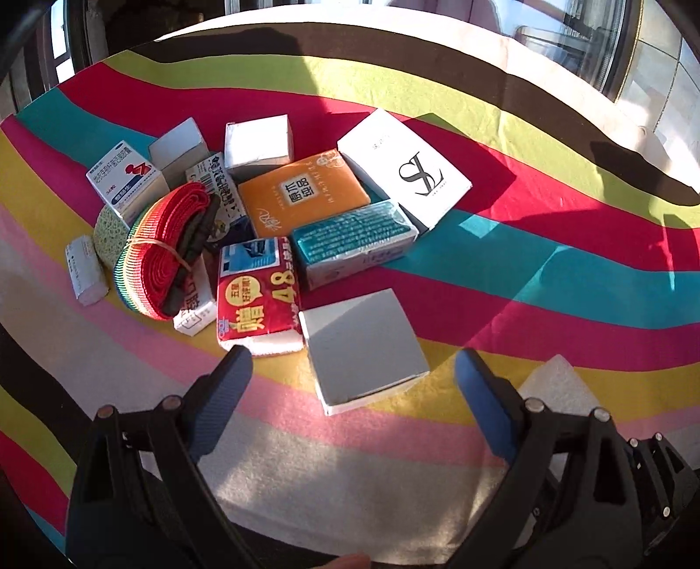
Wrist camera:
Input: Of the teal pack at column 354, row 245 and the red tissue pack at column 258, row 307, is the latter farther from the camera? Format: JSON
Output: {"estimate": false}
Input: I need the actual distance from the teal pack at column 354, row 245 to the monogrammed white box at column 407, row 169, not the on-screen one. [inches] Format: JSON
Output: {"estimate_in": 2.3}
Input: Tell me the distance from the camera to the grey-topped white box at column 363, row 350. [inches] Format: JSON
Output: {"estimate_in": 3.6}
Input: The grey-topped white box at column 363, row 350 and the coiled red strap at column 162, row 250: distance? [inches] Format: JSON
Output: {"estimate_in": 3.9}
